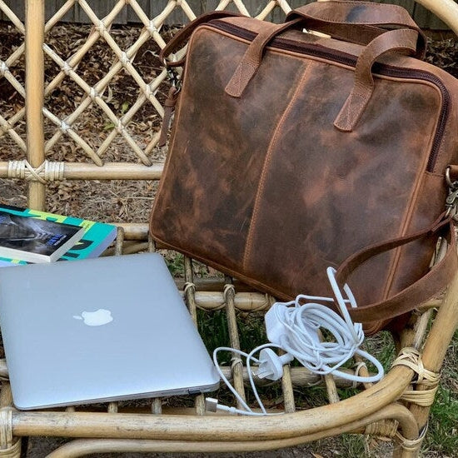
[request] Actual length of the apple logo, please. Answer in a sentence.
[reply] Measured end to end, the apple logo is approximately 5 cm.
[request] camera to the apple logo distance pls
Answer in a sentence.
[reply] From where the picture was taken, the apple logo is about 141 cm away.
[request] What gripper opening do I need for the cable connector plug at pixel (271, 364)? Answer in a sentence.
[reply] A gripper closing on the cable connector plug at pixel (271, 364) needs an opening of about 4 cm.
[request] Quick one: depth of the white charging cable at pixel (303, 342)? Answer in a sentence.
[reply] Along the camera's viewing axis, the white charging cable at pixel (303, 342) is 139 cm out.
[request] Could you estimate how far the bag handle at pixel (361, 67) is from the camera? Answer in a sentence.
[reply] From where the picture was taken, the bag handle at pixel (361, 67) is about 140 cm away.
